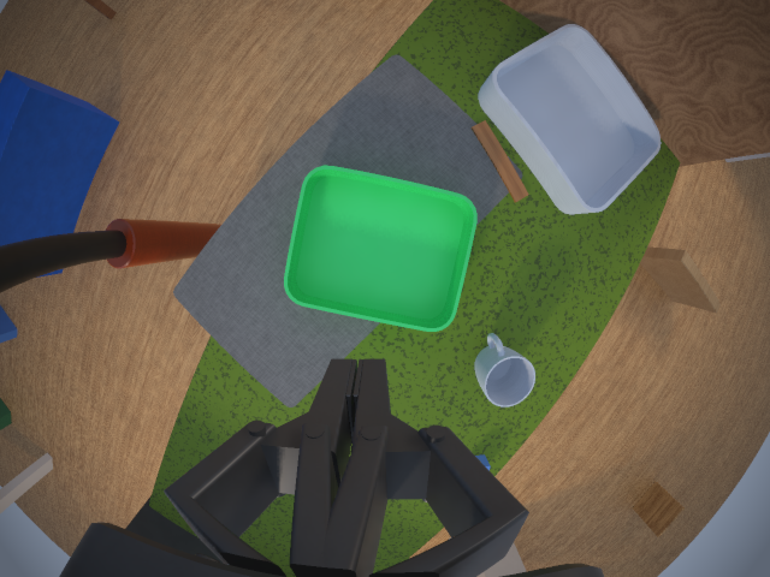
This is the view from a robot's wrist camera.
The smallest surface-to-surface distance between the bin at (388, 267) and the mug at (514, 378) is 69 millimeters.
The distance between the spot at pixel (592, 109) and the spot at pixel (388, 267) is 474 millimeters.
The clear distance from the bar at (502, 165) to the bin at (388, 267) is 81 millimeters.
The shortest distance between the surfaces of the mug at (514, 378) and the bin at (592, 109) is 232 millimeters.
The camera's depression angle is 81 degrees.
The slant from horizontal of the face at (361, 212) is 0 degrees.
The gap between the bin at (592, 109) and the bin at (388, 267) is 134 millimeters.
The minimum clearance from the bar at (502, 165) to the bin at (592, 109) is 12 millimeters.
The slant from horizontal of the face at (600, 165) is 0 degrees.
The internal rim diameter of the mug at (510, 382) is 77 millimeters.
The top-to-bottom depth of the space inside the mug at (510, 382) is 77 millimeters.
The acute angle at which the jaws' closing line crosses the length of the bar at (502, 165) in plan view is 60 degrees.
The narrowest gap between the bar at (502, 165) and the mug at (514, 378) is 207 millimeters.
